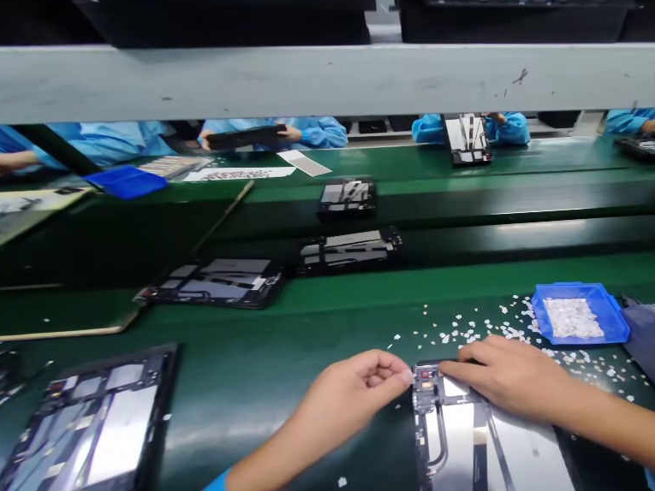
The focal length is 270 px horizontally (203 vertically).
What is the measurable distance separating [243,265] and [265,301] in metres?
0.151

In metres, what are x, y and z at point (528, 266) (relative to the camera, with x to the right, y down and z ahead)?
(0.415, 0.053, 0.481)

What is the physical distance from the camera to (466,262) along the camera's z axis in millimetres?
556

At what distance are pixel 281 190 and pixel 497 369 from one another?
0.922 metres

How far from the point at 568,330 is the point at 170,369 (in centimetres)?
66.9

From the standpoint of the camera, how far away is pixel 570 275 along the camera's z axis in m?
0.435

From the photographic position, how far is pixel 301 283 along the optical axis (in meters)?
0.627

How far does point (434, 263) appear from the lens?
0.574 m

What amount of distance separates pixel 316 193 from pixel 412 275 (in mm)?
512

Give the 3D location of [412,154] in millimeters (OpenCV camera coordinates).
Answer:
(354, -529, 1203)

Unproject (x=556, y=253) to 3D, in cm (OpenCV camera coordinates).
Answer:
(49.8, 1.2, 48.6)

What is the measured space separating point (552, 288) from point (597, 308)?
0.101 meters

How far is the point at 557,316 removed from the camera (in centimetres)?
37.0

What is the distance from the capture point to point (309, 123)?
1.381 metres

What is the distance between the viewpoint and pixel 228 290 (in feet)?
2.178

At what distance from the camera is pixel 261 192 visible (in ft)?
3.376

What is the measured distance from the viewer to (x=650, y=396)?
225 mm

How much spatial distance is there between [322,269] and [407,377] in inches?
16.24
